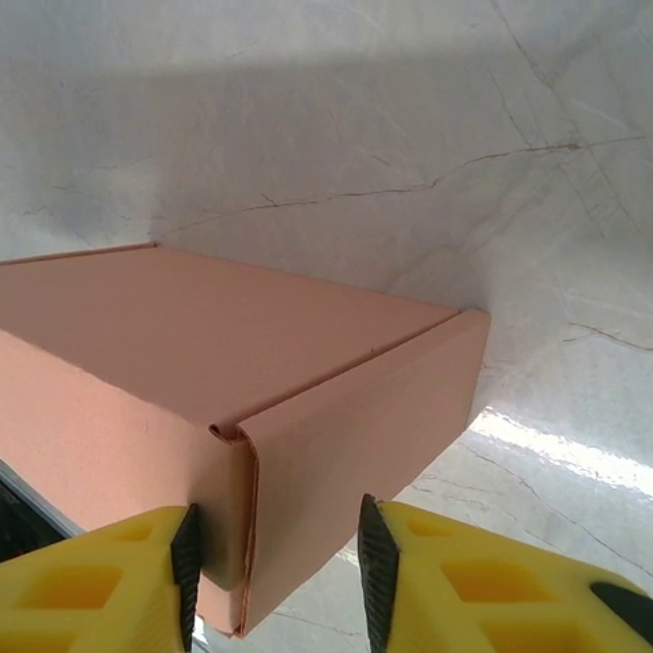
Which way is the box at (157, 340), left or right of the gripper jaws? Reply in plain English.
To line up with the box at (157, 340), the gripper must shift left.

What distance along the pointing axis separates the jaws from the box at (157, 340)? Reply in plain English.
The axial distance from the jaws to the box at (157, 340) is 1.8 inches.

